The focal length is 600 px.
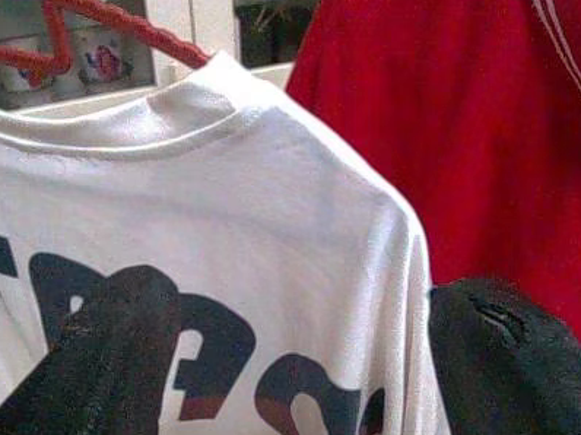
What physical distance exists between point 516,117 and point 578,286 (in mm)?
81

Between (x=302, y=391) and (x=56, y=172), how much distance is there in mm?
166

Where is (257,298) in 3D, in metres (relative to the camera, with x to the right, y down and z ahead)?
(-0.016, 0.039, 0.283)

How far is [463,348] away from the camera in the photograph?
88 millimetres

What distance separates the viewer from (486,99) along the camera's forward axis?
0.264 metres

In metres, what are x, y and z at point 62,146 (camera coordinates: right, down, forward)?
(-0.097, -0.030, 0.246)

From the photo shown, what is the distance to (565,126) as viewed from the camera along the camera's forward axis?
9.85 inches

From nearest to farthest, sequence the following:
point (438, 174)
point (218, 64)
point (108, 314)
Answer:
point (108, 314)
point (218, 64)
point (438, 174)

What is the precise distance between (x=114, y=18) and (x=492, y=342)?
0.184m

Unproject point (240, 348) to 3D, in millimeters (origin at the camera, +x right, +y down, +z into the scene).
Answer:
(-27, 70, 312)

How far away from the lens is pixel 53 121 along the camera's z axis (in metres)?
0.240

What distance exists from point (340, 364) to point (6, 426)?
0.226 m

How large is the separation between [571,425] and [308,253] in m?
0.189

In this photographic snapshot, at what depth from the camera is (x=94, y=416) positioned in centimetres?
6.2

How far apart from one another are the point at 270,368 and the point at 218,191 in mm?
118

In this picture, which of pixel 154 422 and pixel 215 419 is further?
pixel 215 419

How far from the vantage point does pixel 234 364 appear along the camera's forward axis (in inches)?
12.64

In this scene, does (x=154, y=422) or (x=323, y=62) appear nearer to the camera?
(x=154, y=422)

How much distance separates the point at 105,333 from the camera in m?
0.076

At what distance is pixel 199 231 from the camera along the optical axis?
263 mm

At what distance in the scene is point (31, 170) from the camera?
0.867 ft

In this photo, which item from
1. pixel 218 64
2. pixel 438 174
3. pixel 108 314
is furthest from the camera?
pixel 438 174

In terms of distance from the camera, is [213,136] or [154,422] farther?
[213,136]
